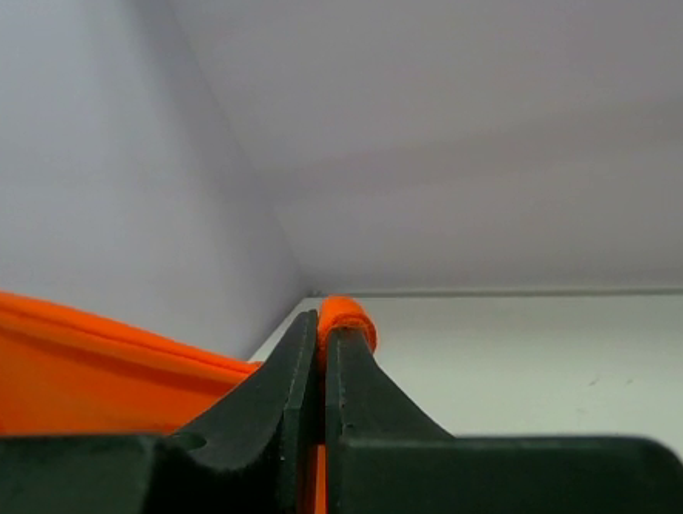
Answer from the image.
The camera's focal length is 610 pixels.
Compared with the spot at [133, 47], is the spot at [663, 318] farther from the camera? Return JSON.

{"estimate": false}

Compared with the spot at [454, 31], is the spot at [221, 27] farther from the camera? Return JSON.

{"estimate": true}

Compared with the spot at [592, 39], is the spot at [262, 91] farther from the camera? Return JSON.

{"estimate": true}

How far is the spot at [592, 39] to the spot at [663, 318]? In meters, please. A rough figure will do. Return JSON.

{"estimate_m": 0.39}

